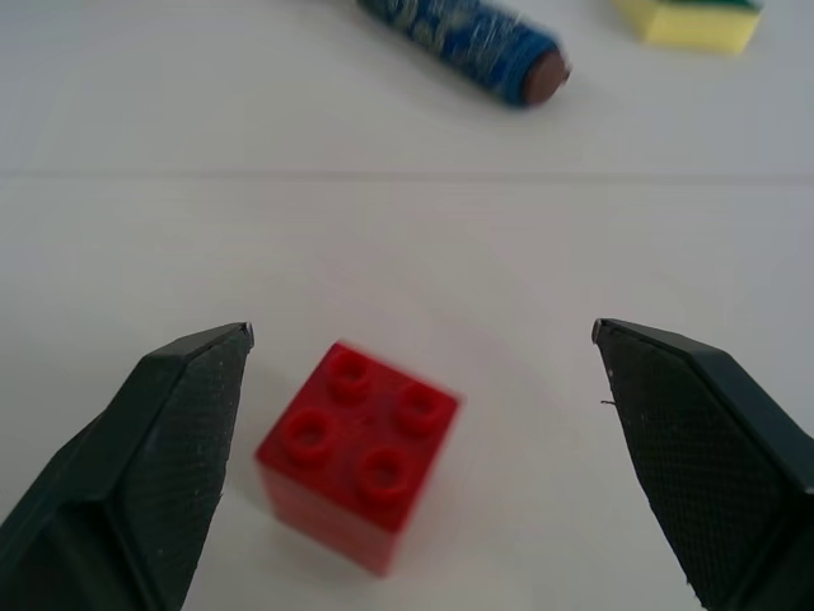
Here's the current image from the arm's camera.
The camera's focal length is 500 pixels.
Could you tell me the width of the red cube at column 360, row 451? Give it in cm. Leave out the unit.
3.3
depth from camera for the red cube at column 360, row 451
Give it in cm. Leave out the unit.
10.4
